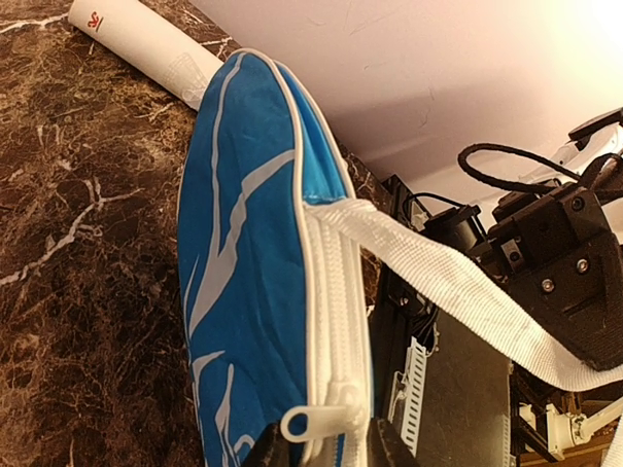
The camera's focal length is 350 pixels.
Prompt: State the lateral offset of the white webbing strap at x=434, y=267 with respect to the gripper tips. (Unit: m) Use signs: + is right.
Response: 0.033

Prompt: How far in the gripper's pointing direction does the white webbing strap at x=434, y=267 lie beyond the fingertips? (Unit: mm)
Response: 34

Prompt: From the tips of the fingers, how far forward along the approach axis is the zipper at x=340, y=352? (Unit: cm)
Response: 1.5

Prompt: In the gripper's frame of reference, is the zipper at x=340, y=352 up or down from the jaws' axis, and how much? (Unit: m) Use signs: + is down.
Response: -0.020

